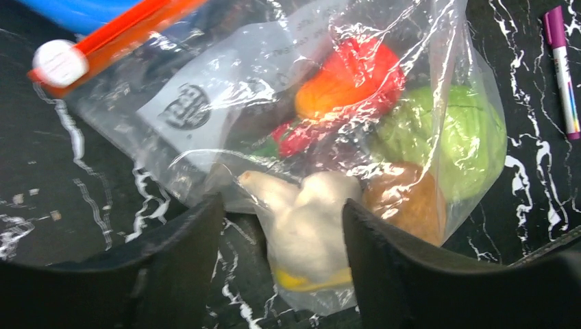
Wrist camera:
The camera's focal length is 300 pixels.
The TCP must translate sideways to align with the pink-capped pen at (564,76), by 29.8 cm right.
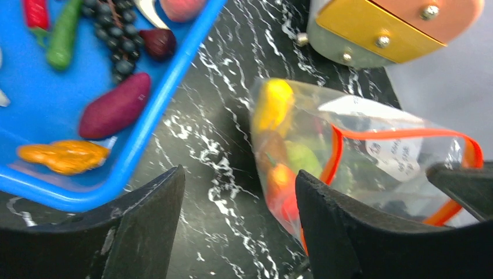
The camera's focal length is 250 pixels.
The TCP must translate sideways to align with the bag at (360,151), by 10.1 cm right.
